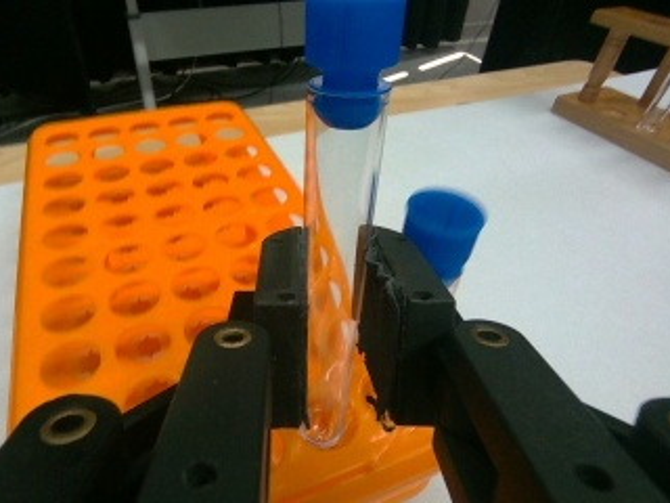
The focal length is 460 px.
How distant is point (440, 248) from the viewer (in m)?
0.10

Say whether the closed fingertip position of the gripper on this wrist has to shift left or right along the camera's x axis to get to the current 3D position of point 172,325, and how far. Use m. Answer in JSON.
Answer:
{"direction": "left", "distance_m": 0.055}

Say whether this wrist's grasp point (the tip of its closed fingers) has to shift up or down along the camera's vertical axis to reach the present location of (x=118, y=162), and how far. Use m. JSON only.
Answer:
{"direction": "up", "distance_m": 0.054}

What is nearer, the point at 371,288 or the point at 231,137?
the point at 371,288

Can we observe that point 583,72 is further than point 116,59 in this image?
No

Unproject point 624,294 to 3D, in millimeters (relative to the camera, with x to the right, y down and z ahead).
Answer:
(155, 23, 259)

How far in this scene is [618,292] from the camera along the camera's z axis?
259 mm

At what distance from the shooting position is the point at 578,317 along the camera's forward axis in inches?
9.55

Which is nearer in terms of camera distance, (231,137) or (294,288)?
(294,288)

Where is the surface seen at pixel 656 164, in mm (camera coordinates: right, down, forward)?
(245, -67, 373)

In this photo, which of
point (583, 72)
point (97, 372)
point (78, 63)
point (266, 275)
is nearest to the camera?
point (266, 275)

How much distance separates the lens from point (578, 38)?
47.53 inches

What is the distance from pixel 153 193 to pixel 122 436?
174 millimetres

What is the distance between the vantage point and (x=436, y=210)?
0.324 feet

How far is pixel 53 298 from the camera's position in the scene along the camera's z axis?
0.15m

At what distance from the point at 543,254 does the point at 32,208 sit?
0.27 meters

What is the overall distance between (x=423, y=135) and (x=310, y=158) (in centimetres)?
32.7

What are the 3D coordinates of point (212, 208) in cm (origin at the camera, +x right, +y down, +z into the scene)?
(-5.7, -2.0, 20.6)

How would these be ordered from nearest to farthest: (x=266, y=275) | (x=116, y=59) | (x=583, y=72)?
(x=266, y=275) → (x=583, y=72) → (x=116, y=59)

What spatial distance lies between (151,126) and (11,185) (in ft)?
0.37

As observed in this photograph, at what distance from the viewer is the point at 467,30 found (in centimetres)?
260.0

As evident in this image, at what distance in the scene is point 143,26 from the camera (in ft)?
4.64

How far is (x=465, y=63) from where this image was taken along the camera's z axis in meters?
2.37

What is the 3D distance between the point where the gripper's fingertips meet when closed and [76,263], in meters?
0.12

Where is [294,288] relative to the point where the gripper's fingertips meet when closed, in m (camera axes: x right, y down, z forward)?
(-0.006, -0.001, -0.032)

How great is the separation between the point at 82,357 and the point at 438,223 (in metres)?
0.12
